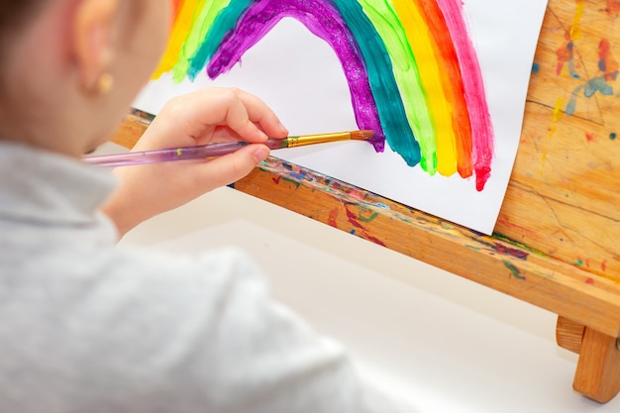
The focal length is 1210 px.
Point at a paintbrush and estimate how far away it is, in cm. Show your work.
Location: (220, 149)
Edge pixels: (87, 162), (372, 133)
Size in pixels = √((372 - 87)² + (162 - 133)²) = 286 px
True size ≈ 17.0 cm
Depth = focal length × true size / size in pixels = 1210 × 17.0 / 286 = 71.9 cm
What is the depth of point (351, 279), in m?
0.797
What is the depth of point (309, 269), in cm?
80.6
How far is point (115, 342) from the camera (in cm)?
47.7
